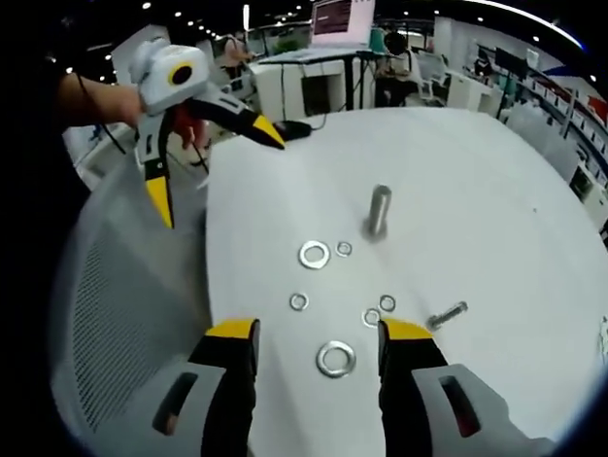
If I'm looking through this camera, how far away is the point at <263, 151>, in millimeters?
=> 394 millimeters
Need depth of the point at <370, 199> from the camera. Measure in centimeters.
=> 27.5 centimeters
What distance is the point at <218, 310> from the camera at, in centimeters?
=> 20.0 centimeters
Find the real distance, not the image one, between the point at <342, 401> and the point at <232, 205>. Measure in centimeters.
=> 28.8 centimeters
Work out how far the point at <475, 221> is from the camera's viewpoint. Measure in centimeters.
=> 22.9 centimeters
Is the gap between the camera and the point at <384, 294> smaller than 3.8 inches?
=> no
